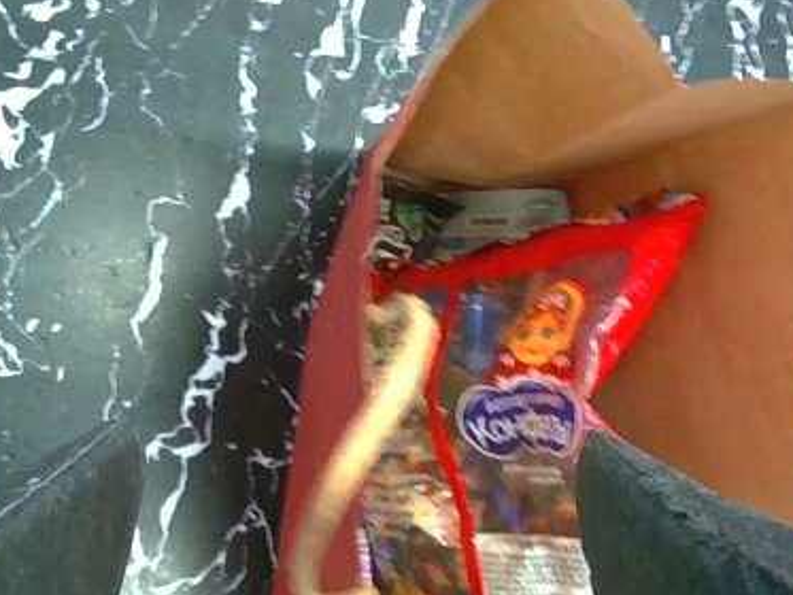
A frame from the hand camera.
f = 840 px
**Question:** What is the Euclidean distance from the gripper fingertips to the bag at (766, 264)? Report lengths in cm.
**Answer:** My estimate: 22.0 cm.

